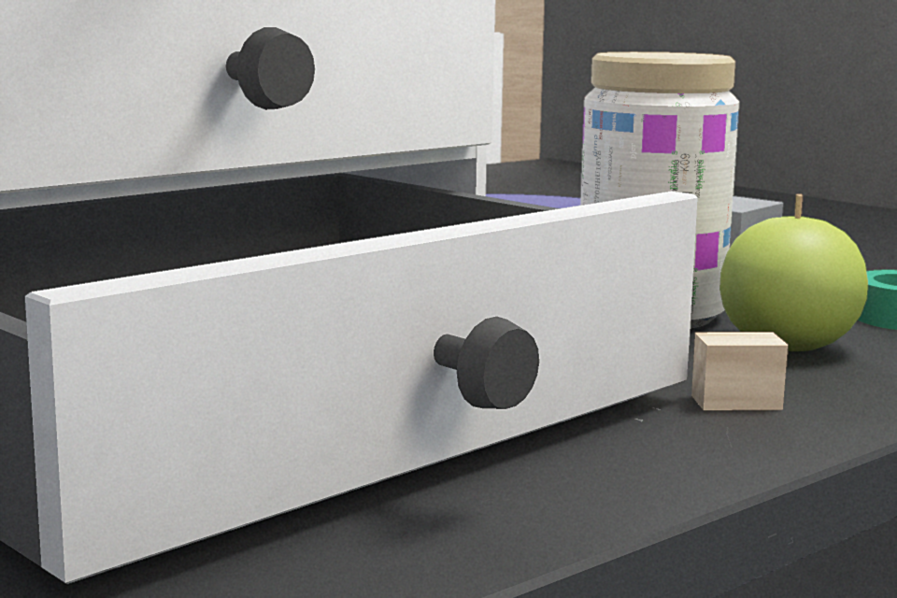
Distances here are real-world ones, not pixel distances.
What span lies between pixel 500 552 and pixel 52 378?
131mm

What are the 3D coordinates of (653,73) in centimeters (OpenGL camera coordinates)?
(9.0, 9.9, -57.1)

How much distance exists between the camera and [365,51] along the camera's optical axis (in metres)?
0.493

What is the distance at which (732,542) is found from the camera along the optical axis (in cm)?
39.8

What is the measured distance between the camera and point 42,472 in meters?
0.319

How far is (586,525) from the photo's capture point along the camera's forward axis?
1.247ft

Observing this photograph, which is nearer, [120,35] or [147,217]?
[120,35]

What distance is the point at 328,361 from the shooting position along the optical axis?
36.7cm

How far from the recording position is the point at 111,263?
53.3 centimetres

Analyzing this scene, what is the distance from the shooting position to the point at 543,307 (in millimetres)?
429

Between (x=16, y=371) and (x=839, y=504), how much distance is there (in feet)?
0.875

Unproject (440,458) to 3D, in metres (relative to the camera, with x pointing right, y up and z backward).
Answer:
(-0.002, -0.050, -0.407)

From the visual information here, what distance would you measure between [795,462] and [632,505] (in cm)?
7.2

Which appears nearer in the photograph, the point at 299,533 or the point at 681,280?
the point at 299,533

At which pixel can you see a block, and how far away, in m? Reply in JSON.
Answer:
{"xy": [739, 371], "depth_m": 0.485}

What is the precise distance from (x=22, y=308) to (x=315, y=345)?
196 millimetres

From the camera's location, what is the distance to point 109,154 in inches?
16.73

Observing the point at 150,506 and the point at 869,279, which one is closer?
the point at 150,506
